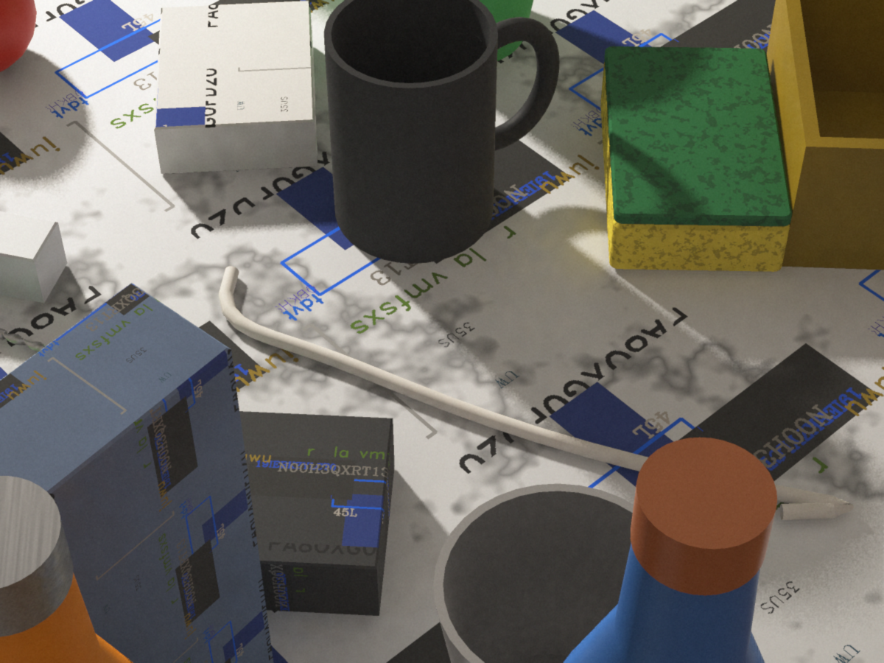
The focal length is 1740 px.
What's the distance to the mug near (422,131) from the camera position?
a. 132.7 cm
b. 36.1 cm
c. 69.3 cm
c
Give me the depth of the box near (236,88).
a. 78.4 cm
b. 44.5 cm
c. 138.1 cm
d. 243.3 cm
a
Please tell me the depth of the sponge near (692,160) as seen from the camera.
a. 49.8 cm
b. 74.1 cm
b
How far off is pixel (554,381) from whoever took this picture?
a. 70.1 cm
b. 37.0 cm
a
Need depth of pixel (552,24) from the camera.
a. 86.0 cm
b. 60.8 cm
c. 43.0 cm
a
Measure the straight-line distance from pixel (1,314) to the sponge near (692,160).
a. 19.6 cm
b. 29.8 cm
b
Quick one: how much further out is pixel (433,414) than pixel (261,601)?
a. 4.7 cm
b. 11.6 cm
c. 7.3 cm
b
